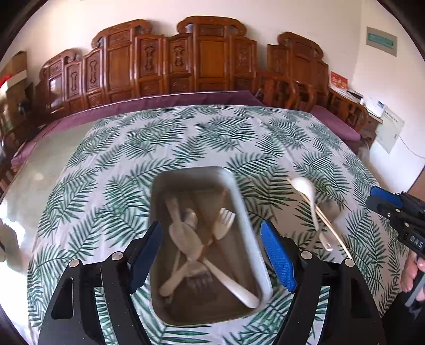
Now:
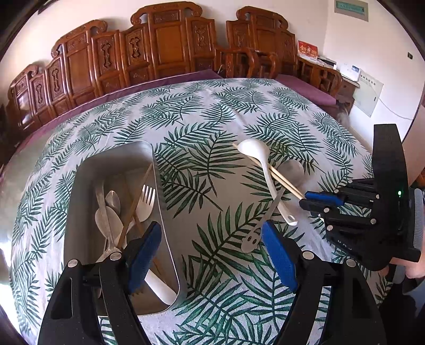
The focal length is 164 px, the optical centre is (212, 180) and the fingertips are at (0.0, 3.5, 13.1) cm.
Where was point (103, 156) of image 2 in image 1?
[179, 173]
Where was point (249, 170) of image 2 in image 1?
[299, 204]
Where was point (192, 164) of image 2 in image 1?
[256, 193]
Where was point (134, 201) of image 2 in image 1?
[208, 220]
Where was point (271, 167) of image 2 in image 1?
[315, 203]
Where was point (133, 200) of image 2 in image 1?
[207, 218]
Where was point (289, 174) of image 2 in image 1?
[328, 211]
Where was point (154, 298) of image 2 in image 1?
[230, 303]
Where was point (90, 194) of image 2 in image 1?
[157, 206]
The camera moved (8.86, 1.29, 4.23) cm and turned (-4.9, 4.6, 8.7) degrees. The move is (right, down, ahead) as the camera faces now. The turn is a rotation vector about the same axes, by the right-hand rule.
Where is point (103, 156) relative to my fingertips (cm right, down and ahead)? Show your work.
In image 1: (179, 173)
Lens distortion: too large to triangulate
Depth by eye ≈ 20.0 cm
Right of the camera ≈ -16.0 cm
Down from the camera ≈ -3.5 cm
Offset = (right, down, depth) − fingertips = (-16.0, -3.5, 20.0) − (0.0, 3.5, 13.1) = (-16.0, -7.0, 6.9) cm
Would the fingertips close on that exact spot? no
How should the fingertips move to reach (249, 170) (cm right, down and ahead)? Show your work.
In image 1: (299, 204)
Lens distortion: too large to triangulate
Depth by eye ≈ 24.9 cm
Right of the camera ≈ 5.8 cm
Down from the camera ≈ -1.5 cm
Offset = (right, down, depth) − fingertips = (5.8, -1.5, 24.9) − (0.0, 3.5, 13.1) = (5.8, -5.0, 11.8) cm
Would the fingertips close on that exact spot? no
